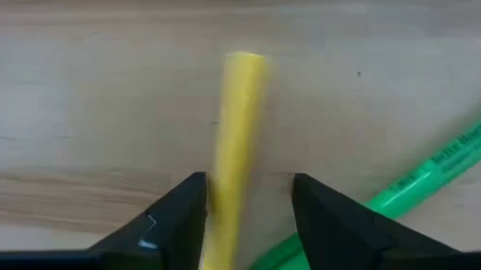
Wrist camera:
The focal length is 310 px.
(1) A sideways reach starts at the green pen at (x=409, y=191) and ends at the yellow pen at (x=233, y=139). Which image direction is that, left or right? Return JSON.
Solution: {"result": "left"}
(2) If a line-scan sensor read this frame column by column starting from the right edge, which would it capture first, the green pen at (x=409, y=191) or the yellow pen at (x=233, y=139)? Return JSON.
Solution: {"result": "the green pen"}
